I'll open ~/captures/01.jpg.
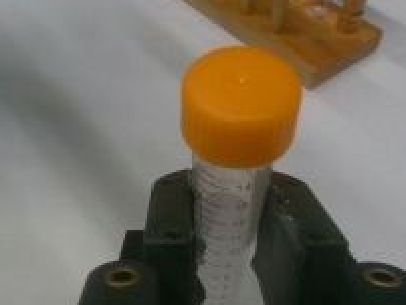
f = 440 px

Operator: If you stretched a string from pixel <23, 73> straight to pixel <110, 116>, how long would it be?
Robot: I'd say 3.0 in.
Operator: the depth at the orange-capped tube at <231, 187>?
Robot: 3.2 in from the camera.
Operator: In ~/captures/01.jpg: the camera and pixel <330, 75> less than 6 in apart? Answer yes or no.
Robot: No
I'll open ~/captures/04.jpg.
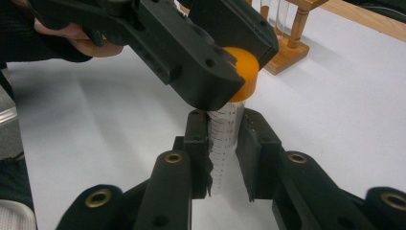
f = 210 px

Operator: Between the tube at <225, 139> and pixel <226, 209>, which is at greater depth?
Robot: Pixel <226, 209>, I'd say.
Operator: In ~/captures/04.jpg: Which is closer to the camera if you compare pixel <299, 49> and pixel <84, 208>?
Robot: Pixel <84, 208>, I think.
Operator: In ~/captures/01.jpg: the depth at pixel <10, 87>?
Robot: Close to 11.3 in.
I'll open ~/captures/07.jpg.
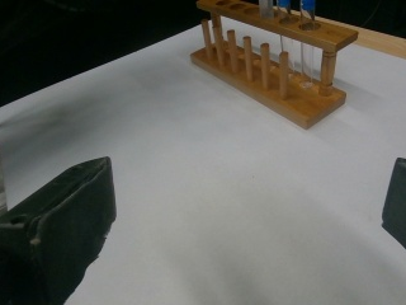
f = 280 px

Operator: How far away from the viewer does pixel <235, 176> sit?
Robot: The depth is 10.6 in.
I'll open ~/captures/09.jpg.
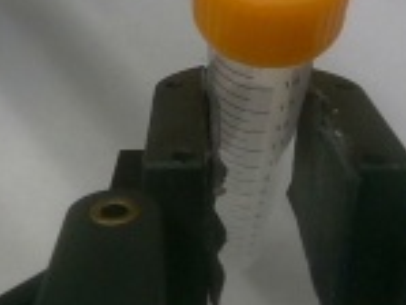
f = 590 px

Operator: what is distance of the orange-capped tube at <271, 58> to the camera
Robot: Maybe 2.4 in.
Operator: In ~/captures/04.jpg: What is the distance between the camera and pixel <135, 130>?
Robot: Depth: 9.2 in.
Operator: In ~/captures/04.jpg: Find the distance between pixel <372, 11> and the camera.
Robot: Roughly 58.3 in.
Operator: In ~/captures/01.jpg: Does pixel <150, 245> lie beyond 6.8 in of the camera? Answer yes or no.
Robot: No
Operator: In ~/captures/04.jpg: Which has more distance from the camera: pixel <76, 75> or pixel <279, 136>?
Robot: Pixel <76, 75>, by depth.
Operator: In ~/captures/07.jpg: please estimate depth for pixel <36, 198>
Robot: Its depth is about 2.6 in.
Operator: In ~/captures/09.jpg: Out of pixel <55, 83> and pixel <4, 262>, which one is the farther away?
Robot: It's pixel <55, 83>.
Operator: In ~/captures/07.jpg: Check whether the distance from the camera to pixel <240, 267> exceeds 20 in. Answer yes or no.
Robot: No
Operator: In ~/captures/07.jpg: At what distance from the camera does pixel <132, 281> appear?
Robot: 8.5 in or so.
